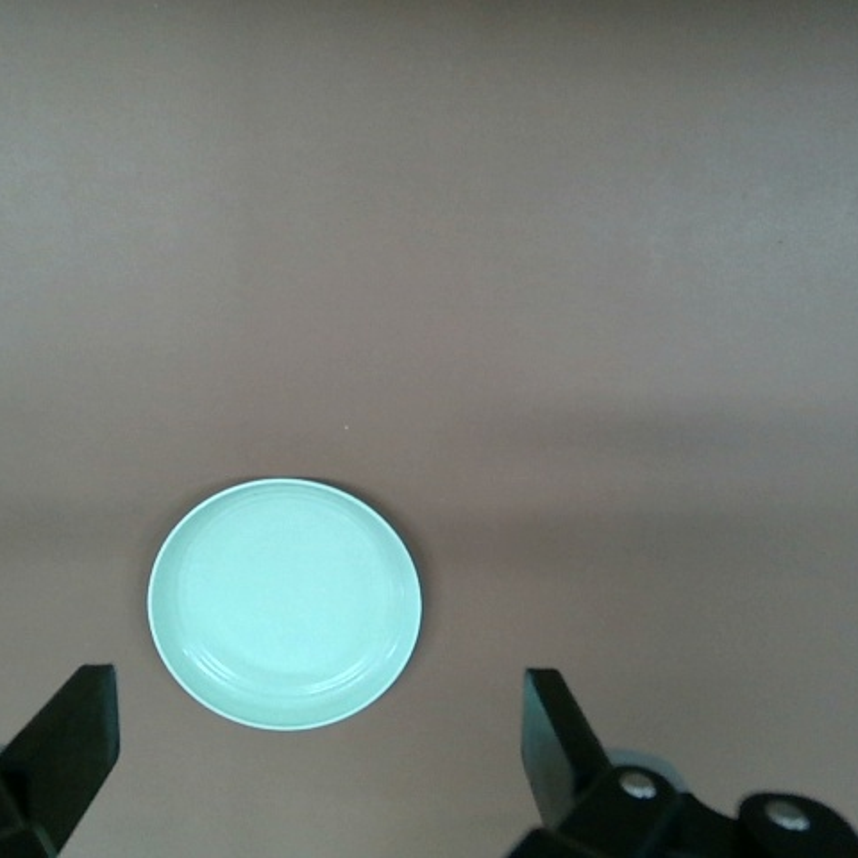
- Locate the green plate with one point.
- <283, 603>
